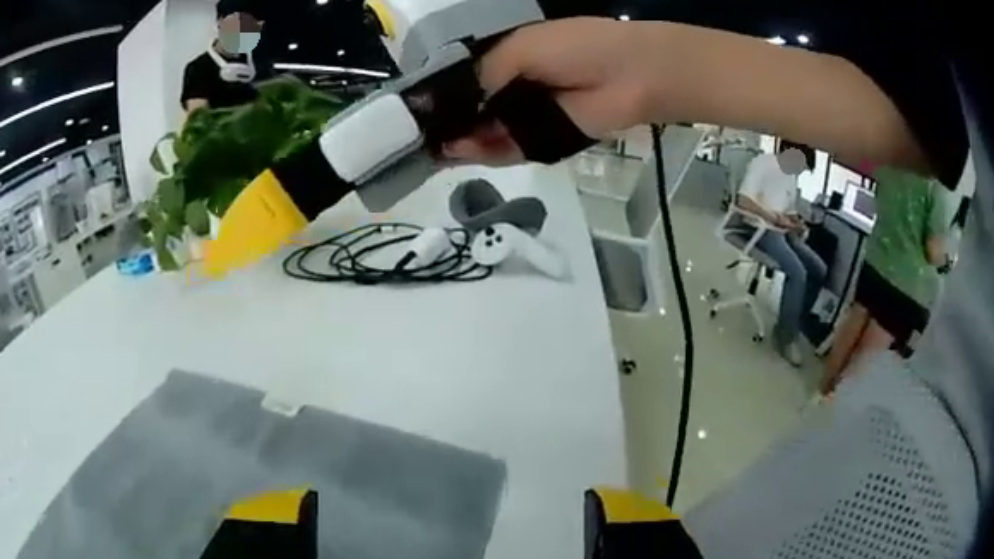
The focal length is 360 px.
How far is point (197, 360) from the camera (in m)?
0.310
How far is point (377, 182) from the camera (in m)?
0.132
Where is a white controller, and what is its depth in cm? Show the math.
Location: (502, 240)
Edge pixels: (474, 240), (563, 257)
Apparent span = √((563 − 474)² + (257 − 240)²) = 91 px
True span ≈ 12.0 cm
Depth = focal length × true span / apparent span = 360 × 12.0 / 91 = 47.5 cm
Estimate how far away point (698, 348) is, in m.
1.659
